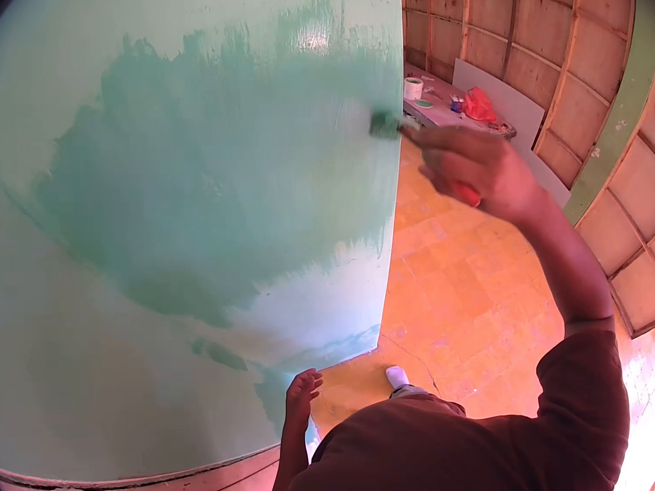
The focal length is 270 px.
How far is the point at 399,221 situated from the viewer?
1920 millimetres

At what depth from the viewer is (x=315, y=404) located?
1.27 m

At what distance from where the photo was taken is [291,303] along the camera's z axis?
0.60 metres

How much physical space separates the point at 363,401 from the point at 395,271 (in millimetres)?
864

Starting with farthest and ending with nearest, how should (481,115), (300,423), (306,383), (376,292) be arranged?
1. (481,115)
2. (376,292)
3. (306,383)
4. (300,423)

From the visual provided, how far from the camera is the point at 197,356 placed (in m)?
0.60

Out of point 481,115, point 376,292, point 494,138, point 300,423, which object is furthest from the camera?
point 481,115

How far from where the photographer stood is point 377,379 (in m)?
1.34

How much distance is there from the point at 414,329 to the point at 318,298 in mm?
1090

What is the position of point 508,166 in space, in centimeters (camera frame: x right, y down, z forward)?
(14.9, -6.7, 17.7)

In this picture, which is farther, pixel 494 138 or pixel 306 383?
pixel 306 383

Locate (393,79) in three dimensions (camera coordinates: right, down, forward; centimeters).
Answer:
(7.5, -19.5, 26.0)

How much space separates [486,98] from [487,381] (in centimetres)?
246.9

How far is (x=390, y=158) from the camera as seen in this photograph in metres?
0.36

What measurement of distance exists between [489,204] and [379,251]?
36.5cm

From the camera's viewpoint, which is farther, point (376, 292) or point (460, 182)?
point (376, 292)

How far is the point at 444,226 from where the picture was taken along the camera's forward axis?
6.047 feet

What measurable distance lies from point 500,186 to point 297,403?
50.1cm

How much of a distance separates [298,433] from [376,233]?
43.7cm

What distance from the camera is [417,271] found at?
67.83 inches

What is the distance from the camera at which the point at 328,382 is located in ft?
4.39

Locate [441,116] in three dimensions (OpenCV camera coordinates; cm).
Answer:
(103.7, -119.1, 207.6)

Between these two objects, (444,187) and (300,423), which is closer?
(444,187)
